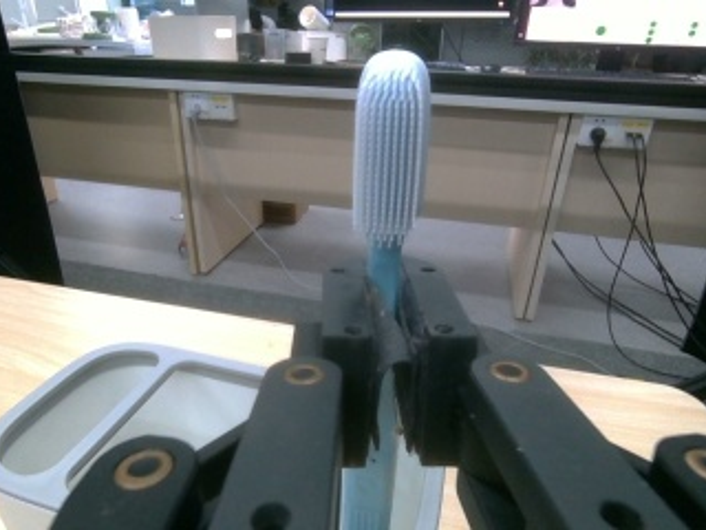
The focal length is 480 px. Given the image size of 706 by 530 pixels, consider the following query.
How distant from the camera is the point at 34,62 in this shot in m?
1.052

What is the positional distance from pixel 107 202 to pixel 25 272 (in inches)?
47.77

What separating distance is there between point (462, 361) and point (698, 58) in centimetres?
178.6

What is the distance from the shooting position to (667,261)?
184.0cm

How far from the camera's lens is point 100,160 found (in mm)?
1664

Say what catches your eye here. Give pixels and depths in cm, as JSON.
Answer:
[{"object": "blue toothbrush", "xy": [391, 155], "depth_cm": 8.8}, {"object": "holder", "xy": [120, 411], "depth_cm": 16.8}]

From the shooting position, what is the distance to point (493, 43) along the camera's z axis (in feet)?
5.765

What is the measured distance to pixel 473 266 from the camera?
194.2cm

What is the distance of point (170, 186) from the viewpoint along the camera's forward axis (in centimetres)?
164.8

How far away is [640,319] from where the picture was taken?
161.2cm

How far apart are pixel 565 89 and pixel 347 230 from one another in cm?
140.0

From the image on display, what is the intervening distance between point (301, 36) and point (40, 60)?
2.639 ft

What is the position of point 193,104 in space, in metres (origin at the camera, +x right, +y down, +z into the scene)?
(-0.503, -0.503, 1.486)

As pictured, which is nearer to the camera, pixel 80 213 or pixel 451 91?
pixel 451 91

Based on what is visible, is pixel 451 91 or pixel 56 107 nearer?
pixel 451 91

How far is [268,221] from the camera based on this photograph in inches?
87.13

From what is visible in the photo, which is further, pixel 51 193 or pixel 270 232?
pixel 51 193

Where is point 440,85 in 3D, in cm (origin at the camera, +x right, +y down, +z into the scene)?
(16.1, -33.5, 89.8)
